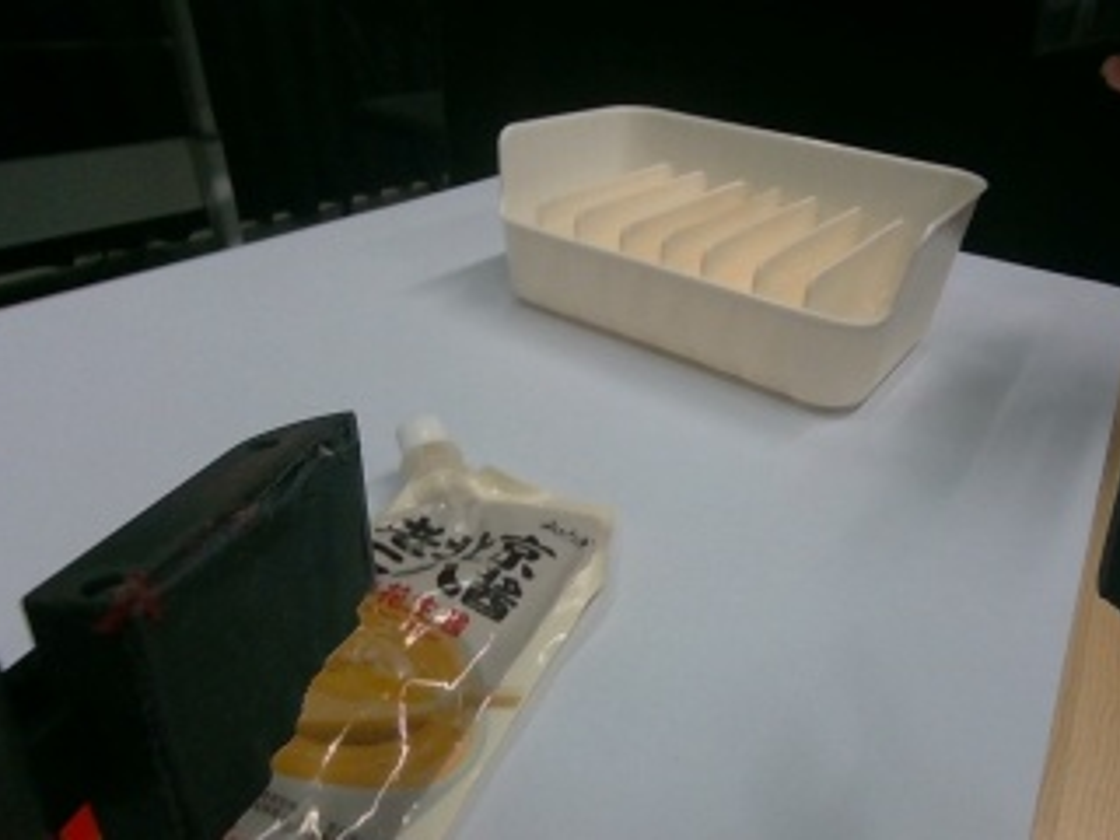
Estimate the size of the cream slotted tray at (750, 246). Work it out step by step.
Real span: about 23.7 cm
Opposite edges: (501, 210), (937, 297)
Apparent span = sqrt((937 - 501)^2 + (297 - 210)^2) = 445 px
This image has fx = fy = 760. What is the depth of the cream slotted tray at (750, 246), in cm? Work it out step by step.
Depth = focal length * real span / apparent span = 760 * 23.7 / 445 = 40.5 cm
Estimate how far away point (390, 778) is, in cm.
18.2
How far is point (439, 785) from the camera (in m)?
0.187
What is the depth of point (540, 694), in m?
0.215
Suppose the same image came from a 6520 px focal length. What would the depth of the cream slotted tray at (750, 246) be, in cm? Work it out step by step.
Depth = focal length * real span / apparent span = 6520 * 23.7 / 445 = 347.2 cm
